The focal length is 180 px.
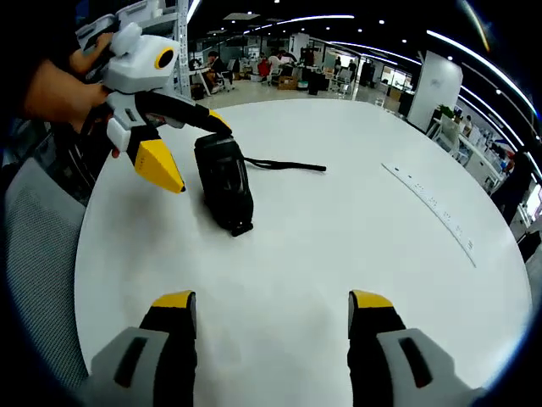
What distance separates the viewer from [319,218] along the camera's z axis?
0.689ft

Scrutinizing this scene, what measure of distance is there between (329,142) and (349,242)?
0.781 feet

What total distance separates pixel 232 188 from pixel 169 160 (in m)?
0.076

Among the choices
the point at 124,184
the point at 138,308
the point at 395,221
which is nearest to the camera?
the point at 138,308

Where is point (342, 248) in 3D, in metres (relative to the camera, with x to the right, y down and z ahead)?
(0.075, 0.043, 0.182)

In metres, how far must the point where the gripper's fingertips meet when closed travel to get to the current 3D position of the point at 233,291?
0.049

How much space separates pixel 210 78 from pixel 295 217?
174.48 inches

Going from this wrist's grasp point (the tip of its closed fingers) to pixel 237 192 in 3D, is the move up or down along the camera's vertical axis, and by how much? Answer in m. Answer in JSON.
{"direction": "up", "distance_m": 0.078}

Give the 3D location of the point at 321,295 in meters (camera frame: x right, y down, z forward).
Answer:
(0.044, 0.080, 0.149)

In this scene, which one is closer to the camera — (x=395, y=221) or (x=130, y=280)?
(x=130, y=280)

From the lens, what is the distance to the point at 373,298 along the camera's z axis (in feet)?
0.244

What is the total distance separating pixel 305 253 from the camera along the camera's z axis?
0.179 meters

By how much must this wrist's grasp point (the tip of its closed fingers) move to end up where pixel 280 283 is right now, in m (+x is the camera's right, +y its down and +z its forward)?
(0.002, 0.007, 0.030)

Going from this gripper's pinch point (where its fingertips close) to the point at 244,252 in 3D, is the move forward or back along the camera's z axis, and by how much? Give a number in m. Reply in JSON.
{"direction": "forward", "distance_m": 0.051}

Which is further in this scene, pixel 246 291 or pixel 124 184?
pixel 124 184

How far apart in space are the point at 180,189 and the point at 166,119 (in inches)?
6.10

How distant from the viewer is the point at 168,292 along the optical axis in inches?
5.46

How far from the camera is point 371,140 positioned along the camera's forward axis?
1.268 ft

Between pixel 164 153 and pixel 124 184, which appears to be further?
pixel 124 184

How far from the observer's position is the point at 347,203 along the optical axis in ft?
0.748

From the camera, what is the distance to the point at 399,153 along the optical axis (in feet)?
1.197

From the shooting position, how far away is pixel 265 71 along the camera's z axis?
3854 millimetres

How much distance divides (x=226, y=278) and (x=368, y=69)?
649.1 cm

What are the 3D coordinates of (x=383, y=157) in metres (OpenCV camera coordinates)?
(0.241, -0.115, 0.332)

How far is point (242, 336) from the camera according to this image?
12.1cm

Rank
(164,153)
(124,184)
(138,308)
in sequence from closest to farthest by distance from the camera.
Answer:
1. (164,153)
2. (138,308)
3. (124,184)

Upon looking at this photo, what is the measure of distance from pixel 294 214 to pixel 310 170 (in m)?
0.097
